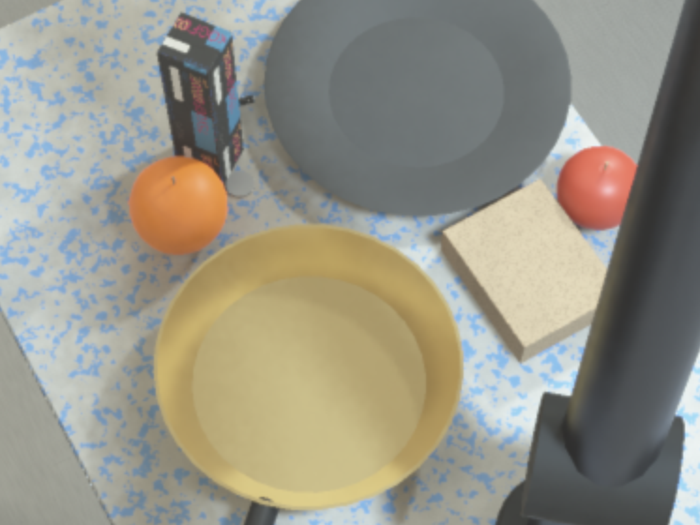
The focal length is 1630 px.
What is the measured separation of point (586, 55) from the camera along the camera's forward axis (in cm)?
237.1

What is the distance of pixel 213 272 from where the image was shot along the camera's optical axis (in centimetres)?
130.4

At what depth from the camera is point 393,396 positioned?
4.240ft

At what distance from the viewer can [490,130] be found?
140.0cm

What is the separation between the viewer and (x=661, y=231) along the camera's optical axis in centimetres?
84.1

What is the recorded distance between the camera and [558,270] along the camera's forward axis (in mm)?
1308

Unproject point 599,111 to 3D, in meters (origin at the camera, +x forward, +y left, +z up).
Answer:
(2.330, -0.349, 0.211)

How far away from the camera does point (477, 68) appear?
1427mm

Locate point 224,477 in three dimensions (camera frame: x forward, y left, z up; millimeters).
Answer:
(1230, 95, -163)

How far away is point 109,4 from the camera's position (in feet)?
4.79

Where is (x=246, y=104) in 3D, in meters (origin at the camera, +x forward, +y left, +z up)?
(1.404, 0.088, 0.135)

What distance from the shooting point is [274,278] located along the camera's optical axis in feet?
4.38
